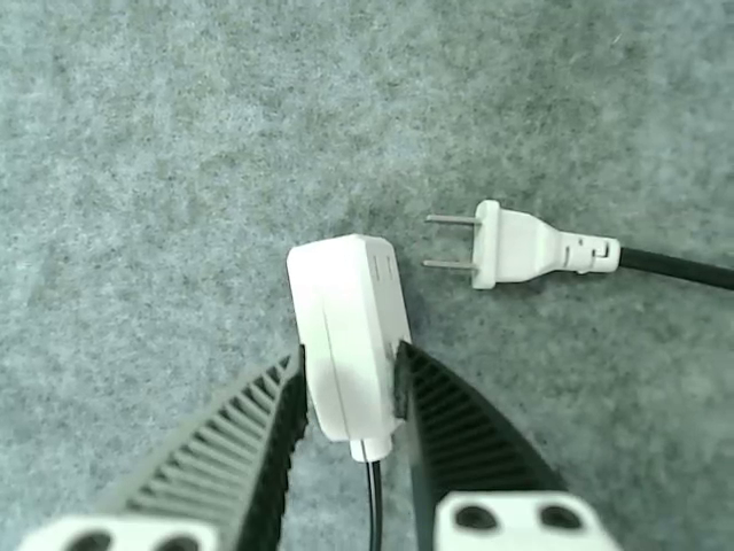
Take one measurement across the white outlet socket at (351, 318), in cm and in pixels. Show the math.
Physical size: about 5.6 cm
Edges: (337, 238), (377, 459)
Size in pixels = sqrt((377 - 337)^2 + (459 - 238)^2) = 225 px
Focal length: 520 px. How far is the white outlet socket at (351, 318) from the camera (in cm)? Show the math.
Distance = focal length * physical size / size in pixels = 520 * 5.6 / 225 = 12.9 cm
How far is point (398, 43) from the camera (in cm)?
15.4
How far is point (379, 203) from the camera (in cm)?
15.3
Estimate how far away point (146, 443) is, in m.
0.154
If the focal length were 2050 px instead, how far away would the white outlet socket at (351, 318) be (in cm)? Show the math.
Distance = focal length * physical size / size in pixels = 2050 * 5.6 / 225 = 51.0 cm
